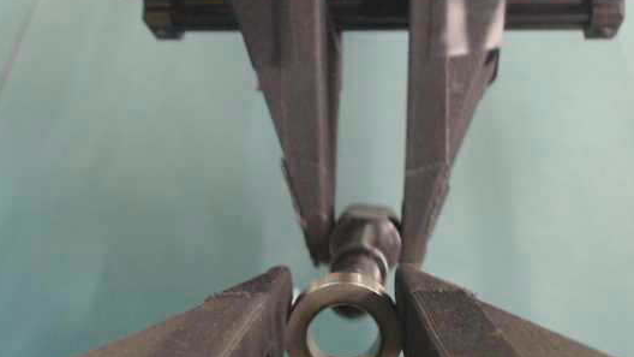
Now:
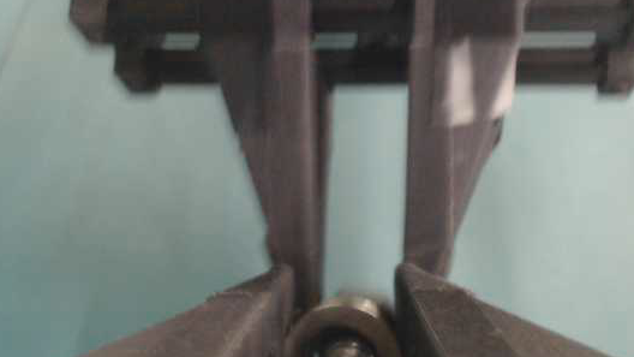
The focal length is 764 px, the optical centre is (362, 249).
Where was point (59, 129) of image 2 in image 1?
[79, 91]
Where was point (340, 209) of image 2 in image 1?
[347, 166]
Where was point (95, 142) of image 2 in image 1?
[114, 103]
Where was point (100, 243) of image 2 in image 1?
[120, 196]
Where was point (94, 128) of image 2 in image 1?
[112, 90]
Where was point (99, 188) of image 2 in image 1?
[118, 145]
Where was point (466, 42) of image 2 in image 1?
out of view
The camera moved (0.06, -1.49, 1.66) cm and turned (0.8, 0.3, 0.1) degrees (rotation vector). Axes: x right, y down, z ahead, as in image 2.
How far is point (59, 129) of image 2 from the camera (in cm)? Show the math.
In image 1: (79, 91)
Lens distortion: small
With the camera's turn undone = (79, 91) rotated by (-0.8, -0.3, -0.1) degrees = (75, 102)
Disparity in y = 102 − 129 = -27 px
Pixels from centre = 102 − 249 = -147 px
Depth = (focal length × move down − pixels from centre × move ahead) / disparity = (764 × (-1.49) − (-147) × 1.66) / (-27) = (-1138.36 − (-244.02)) / (-27) = -894.34 / (-27) = 33.1 cm
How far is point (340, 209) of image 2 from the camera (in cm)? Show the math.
In image 1: (347, 166)
Lens distortion: small
With the camera's turn undone = (347, 166) rotated by (-0.8, -0.3, -0.1) degrees = (343, 177)
Disparity in y = 177 − 209 = -32 px
Pixels from centre = 177 − 249 = -72 px
Depth = (focal length × move down − pixels from centre × move ahead) / disparity = (764 × (-1.49) − (-72) × 1.66) / (-32) = (-1138.36 − (-119.52)) / (-32) = -1018.84 / (-32) = 31.8 cm
